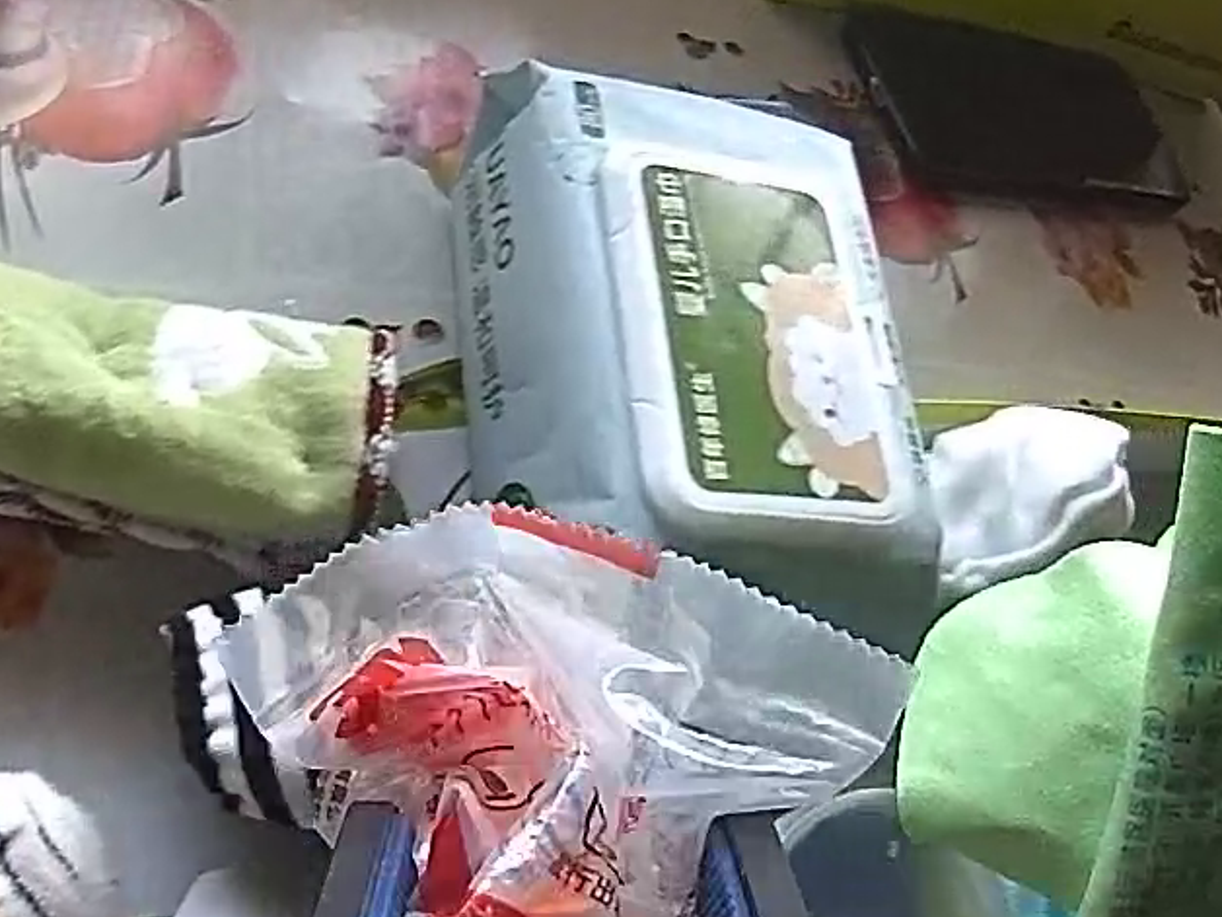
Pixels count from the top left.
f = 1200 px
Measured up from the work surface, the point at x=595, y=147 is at 0.059 m.
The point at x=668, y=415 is 0.066 m above the work surface.
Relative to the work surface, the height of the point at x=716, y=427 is 0.067 m.
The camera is 0.255 m above the work surface.
